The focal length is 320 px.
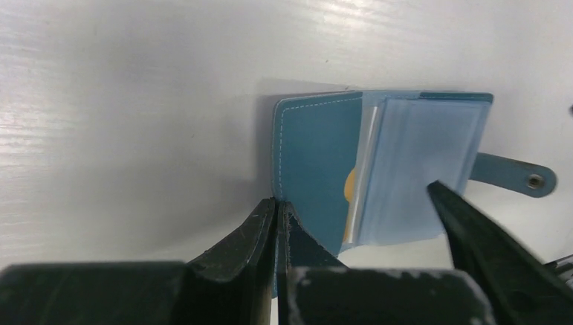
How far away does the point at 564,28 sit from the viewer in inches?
9.18

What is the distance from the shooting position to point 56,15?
10.4cm

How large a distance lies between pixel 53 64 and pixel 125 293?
0.356 feet

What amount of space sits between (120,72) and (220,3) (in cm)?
4.6

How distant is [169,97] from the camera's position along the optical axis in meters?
0.129

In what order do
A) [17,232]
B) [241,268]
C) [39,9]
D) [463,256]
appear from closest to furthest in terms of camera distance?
1. [241,268]
2. [39,9]
3. [17,232]
4. [463,256]

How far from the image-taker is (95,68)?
114mm

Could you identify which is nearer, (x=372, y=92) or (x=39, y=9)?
(x=39, y=9)

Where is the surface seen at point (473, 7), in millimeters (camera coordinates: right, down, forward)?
(107, -89, 185)

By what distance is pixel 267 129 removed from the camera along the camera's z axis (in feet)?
0.508

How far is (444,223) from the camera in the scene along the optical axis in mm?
172

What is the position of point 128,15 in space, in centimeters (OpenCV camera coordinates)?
(-5.5, -5.1, 11.3)

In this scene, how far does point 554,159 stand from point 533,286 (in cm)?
26.4

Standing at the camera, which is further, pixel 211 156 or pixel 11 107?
pixel 211 156

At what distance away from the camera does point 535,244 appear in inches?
14.76

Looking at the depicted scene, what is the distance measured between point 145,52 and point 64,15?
0.026 m

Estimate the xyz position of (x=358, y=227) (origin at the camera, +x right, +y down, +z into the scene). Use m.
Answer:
(0.046, 0.041, 0.205)

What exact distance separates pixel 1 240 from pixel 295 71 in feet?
0.445

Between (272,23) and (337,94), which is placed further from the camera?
(337,94)

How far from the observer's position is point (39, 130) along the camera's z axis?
11.4 centimetres

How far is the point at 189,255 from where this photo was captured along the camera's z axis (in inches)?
6.36

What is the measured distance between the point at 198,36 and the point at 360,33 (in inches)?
3.10

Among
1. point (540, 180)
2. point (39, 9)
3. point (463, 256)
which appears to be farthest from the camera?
point (540, 180)
